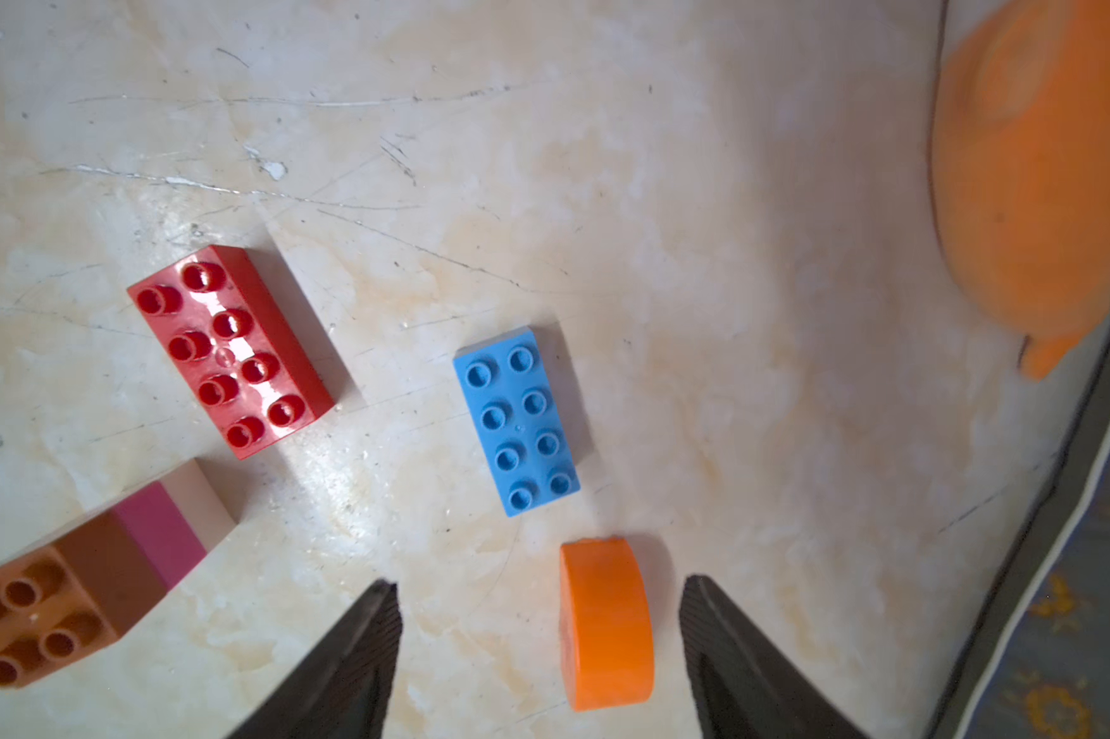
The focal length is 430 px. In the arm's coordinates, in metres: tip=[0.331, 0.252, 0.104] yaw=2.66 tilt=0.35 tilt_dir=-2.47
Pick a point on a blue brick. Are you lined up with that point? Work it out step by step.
Blue brick: pixel (517, 420)
Spot straight below the gripper: (510, 481)
Offset right in the picture: about 0.003 m
Offset up in the picture: about 0.023 m
Picture right, in the arm's axes = (cos(yaw), sin(yaw)) = (cos(2.66), sin(2.66)) = (-0.886, 0.463)
Picture up, in the arm's axes = (-sin(yaw), cos(yaw)) = (-0.463, -0.886)
Move = offset right * picture right + offset up * picture up = 0.003 * (-0.886, 0.463) + 0.023 * (-0.463, -0.886) = (-0.013, -0.019) m
Goal = tip + move = (0.331, 0.252) + (-0.013, -0.019) = (0.318, 0.233) m
Distance to move = sqrt((-0.013)^2 + (-0.019)^2) = 0.023 m
Lined up (within 0.02 m)? 0.023 >= 0.02, so no
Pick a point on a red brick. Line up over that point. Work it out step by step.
Red brick: pixel (230, 351)
Spot straight below the gripper: (510, 481)
Offset right in the picture: about -0.097 m
Offset up in the picture: about 0.048 m
Picture right, in the arm's axes = (cos(yaw), sin(yaw)) = (cos(2.66), sin(2.66)) = (-0.886, 0.463)
Picture up, in the arm's axes = (-sin(yaw), cos(yaw)) = (-0.463, -0.886)
Move = offset right * picture right + offset up * picture up = -0.097 * (-0.886, 0.463) + 0.048 * (-0.463, -0.886) = (0.064, -0.087) m
Goal = tip + move = (0.331, 0.252) + (0.064, -0.087) = (0.395, 0.165) m
Distance to move = sqrt(0.064^2 + (-0.087)^2) = 0.108 m
Lined up already (within 0.02 m)? 0.108 >= 0.02, so no
